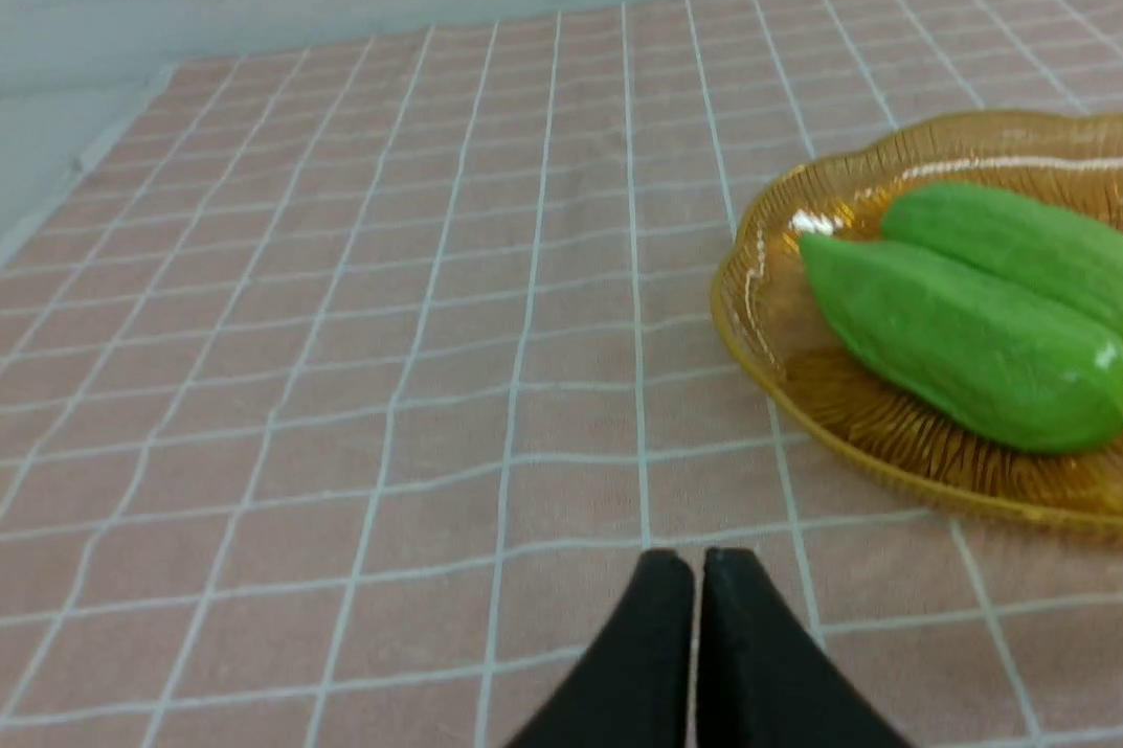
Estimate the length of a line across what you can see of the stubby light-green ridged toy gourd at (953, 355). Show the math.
Physical size ≈ 4.6 cm
Edge pixels: (932, 405), (989, 275)
Size in pixels = √((989 - 932)² + (405 - 275)²) = 142 px
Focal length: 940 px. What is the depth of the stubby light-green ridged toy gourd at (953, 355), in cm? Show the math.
Distance from the camera = focal length · physical size / size in pixels = 940 · 4.6 / 142 = 30.5 cm
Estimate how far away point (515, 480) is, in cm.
32.4
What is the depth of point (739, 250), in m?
0.36
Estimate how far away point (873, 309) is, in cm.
31.8
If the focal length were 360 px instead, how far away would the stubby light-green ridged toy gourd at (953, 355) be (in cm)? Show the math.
Distance from the camera = focal length · physical size / size in pixels = 360 · 4.6 / 142 = 11.7 cm
